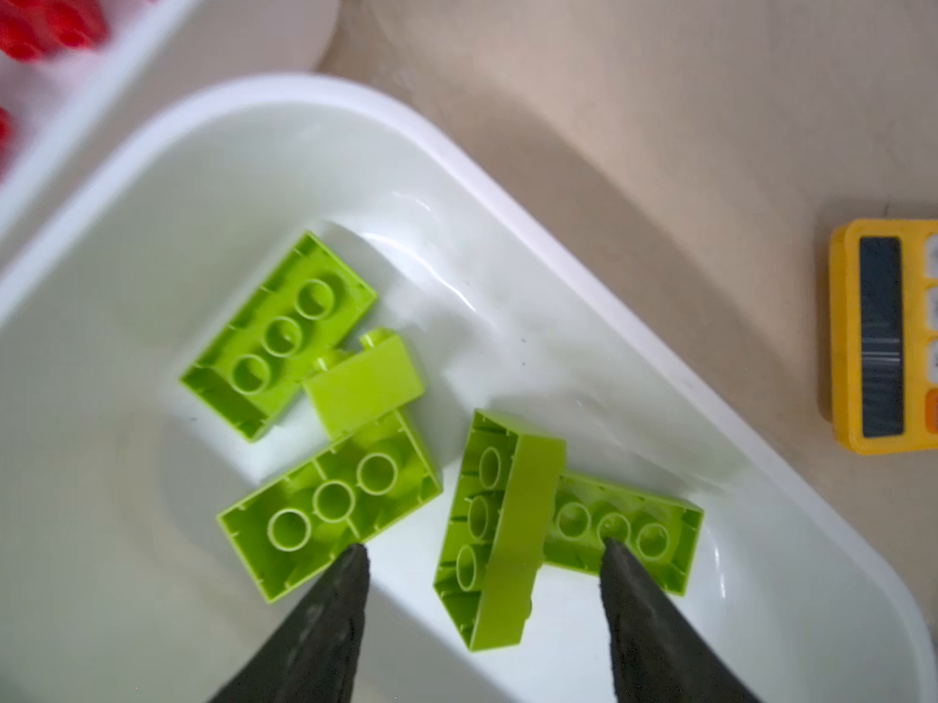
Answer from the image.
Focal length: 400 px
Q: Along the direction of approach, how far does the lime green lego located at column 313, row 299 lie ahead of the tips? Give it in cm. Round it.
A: Approx. 7 centimeters.
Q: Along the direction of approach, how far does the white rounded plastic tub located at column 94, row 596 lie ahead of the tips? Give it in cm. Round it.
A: Approx. 1 centimeter.
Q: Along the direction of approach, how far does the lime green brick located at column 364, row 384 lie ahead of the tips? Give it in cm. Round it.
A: Approx. 4 centimeters.
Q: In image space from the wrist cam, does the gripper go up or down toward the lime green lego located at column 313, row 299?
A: Up.
